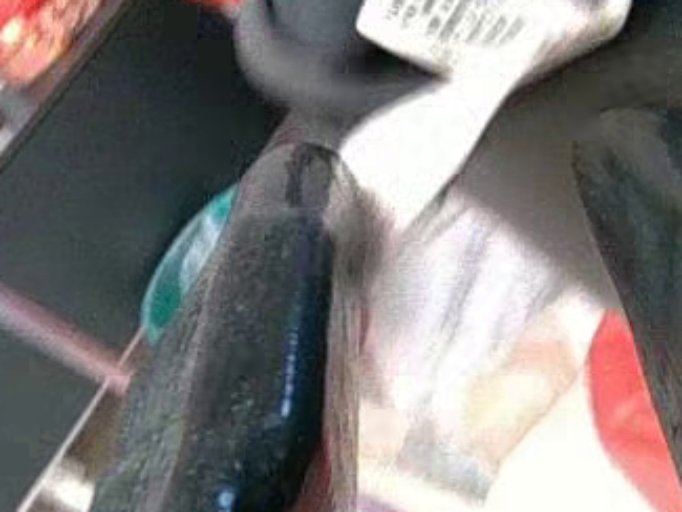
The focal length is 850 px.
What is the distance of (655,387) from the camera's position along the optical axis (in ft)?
0.292

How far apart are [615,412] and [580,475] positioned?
51.2cm

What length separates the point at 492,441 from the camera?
96.9 cm

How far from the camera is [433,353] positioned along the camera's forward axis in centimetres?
111.6

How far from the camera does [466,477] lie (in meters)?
0.967

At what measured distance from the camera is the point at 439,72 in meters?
0.110

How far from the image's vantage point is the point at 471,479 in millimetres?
961

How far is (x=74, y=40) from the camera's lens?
1279mm

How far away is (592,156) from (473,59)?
0.072ft

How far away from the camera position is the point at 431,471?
1008mm

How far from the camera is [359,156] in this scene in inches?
4.21

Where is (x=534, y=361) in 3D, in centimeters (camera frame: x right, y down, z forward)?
(22.7, 12.3, 99.2)

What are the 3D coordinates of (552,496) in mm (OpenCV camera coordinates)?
(220, 247, 880)

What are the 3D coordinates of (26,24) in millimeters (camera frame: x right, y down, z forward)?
(-466, -346, 1271)
